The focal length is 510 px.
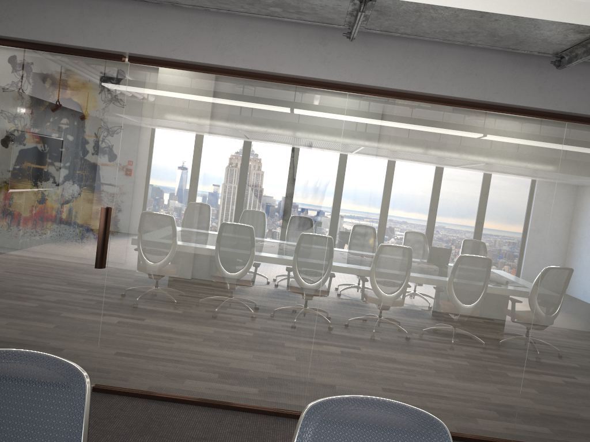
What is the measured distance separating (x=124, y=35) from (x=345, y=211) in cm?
194

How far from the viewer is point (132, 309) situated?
372 cm

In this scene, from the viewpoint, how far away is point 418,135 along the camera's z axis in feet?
11.9

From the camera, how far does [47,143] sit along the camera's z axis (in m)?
3.64

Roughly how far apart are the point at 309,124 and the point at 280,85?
0.34 m

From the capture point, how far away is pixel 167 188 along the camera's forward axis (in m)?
3.65

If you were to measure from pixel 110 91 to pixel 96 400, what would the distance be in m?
2.20

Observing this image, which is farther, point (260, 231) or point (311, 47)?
point (260, 231)

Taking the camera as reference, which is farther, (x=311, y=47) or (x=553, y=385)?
(x=553, y=385)

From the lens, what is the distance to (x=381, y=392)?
375cm

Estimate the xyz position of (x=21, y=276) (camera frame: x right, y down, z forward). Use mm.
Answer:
(-1990, 404, 3711)

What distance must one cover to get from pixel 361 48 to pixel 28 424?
2.96 m

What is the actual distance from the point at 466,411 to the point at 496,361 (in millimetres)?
433

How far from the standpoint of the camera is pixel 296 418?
12.3 ft

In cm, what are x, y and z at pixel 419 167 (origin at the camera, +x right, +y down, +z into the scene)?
(88, -38, 363)

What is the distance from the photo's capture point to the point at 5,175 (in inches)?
144

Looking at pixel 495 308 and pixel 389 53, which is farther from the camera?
pixel 495 308

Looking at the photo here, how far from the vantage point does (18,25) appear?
346 cm

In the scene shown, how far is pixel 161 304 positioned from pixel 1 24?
2.21 meters

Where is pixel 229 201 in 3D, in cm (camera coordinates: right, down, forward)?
(-47, -14, 366)

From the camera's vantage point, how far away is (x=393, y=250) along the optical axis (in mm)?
3672
